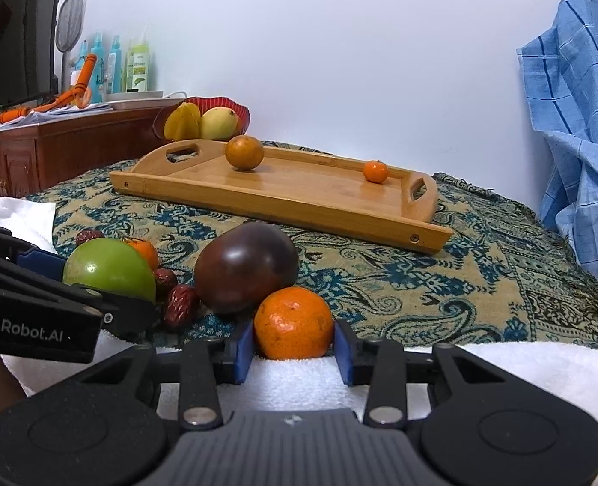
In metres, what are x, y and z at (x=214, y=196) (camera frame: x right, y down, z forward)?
(-0.085, -0.047, 0.310)

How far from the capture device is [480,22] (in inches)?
21.47

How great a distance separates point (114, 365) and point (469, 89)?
2.724 ft

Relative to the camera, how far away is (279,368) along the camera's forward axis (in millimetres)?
134

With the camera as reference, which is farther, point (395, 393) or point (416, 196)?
point (416, 196)

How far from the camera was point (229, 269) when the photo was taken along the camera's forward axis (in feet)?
0.56

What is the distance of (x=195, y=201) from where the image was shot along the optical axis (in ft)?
1.04

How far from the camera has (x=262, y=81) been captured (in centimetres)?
78.5

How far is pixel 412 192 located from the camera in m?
0.40

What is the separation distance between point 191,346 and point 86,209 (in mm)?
314

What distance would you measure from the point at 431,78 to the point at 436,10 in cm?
18.8

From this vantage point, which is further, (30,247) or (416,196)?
(416,196)

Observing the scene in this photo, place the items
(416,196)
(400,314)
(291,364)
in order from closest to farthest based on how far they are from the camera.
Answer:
(291,364) < (400,314) < (416,196)

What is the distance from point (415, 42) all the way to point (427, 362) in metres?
0.79

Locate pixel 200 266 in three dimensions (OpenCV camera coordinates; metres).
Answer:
(-0.058, 0.014, 0.181)

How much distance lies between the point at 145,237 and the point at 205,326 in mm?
124

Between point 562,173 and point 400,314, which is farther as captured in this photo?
point 562,173

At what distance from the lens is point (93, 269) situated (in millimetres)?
141

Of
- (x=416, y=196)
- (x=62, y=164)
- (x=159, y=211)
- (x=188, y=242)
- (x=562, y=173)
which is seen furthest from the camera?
(x=562, y=173)

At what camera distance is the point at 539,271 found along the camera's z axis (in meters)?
0.27

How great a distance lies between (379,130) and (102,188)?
2.064 ft

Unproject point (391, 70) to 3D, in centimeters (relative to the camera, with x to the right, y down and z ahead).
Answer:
(22.6, -42.2, 67.5)

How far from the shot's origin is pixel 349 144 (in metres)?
0.78
